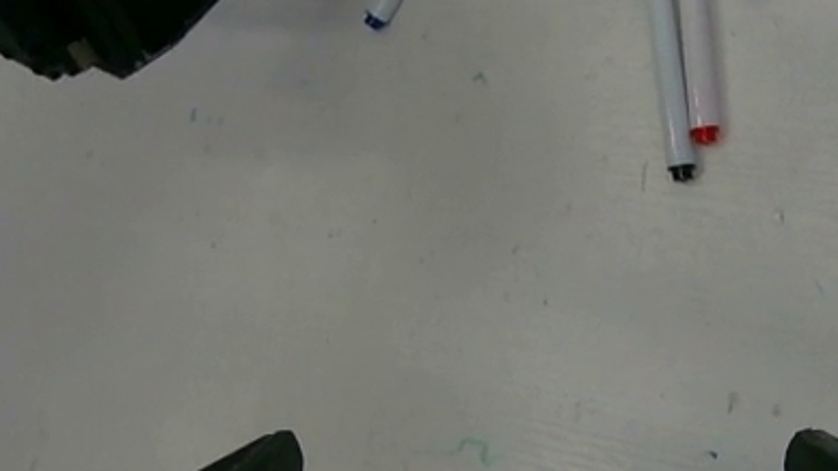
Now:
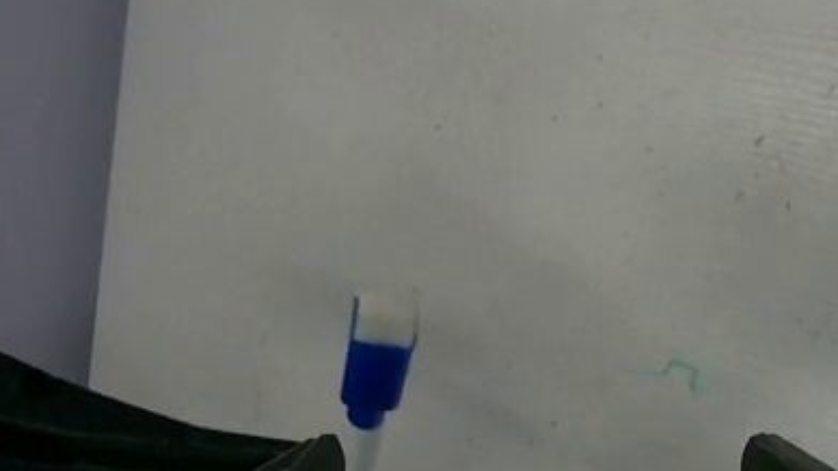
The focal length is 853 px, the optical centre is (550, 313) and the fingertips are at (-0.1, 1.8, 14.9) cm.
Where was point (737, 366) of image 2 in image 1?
[519, 437]
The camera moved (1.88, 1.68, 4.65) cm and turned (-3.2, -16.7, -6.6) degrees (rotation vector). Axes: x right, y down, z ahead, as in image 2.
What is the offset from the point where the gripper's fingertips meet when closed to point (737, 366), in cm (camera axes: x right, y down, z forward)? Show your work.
Match in image 1: (519, 437)
Lens distortion: small
With the camera's turn undone = (519, 437) rotated by (3.2, 16.7, 6.6) degrees = (759, 402)
Parallax in y = 402 − 366 = 36 px
Pixels from centre = 402 − 313 = 89 px
Depth = (focal length × move down − pixels from centre × move ahead) / parallax = (853 × 1.68 − 89 × 4.65) / 36 = (1433.04 − 413.85) / 36 = 1019.19 / 36 = 28.3 cm
Right of the camera = (x − centre x) × depth / focal length = (737 − 550) × 28.3 / 853 = 6.2 cm
Down from the camera = (y − centre y) × depth / focal length = (366 − 313) × 28.3 / 853 = 1.8 cm
From the fingertips = (right, down, depth) − fingertips = (6.2, 1.8, 28.3) − (-0.1, 1.8, 14.9) = (6.3, 0.0, 13.4) cm
Between the fingers? no
